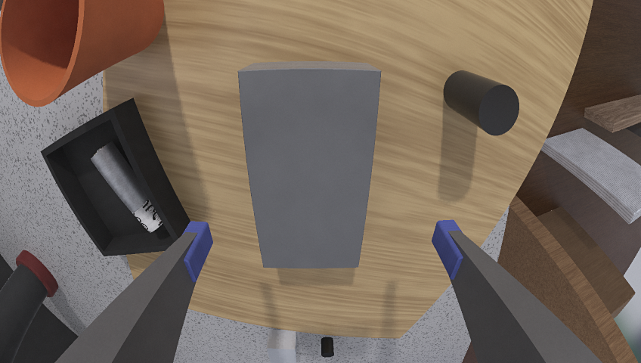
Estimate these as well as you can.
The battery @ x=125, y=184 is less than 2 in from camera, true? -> no
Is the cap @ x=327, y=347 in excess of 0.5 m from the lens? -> no
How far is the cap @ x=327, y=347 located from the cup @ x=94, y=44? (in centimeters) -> 33.9 cm
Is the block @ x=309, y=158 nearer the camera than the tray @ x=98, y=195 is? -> yes
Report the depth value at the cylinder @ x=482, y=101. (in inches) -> 4.3 in
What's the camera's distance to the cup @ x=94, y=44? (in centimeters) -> 6.7 cm
